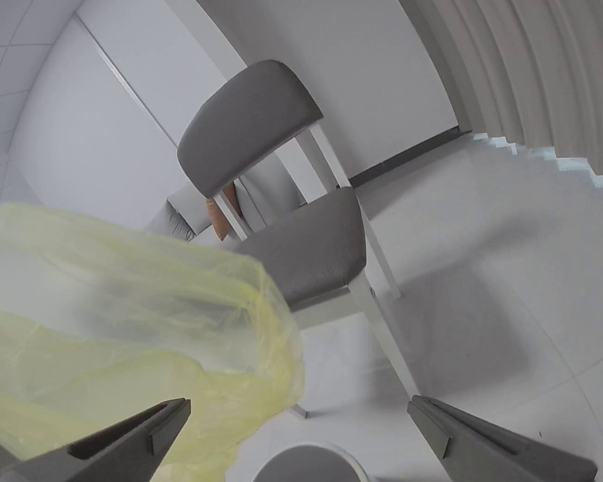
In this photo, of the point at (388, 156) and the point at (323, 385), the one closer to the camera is the point at (323, 385).
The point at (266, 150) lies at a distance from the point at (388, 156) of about 1.52 metres.
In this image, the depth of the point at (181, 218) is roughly 1.85 metres.
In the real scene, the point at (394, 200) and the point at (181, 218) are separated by 1.60 metres, point to point.
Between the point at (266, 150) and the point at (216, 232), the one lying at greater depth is the point at (216, 232).
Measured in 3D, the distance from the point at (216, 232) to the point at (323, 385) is 0.90 metres.
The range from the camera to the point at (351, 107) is 1.67 metres.
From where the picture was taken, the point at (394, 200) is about 1.39 metres away.
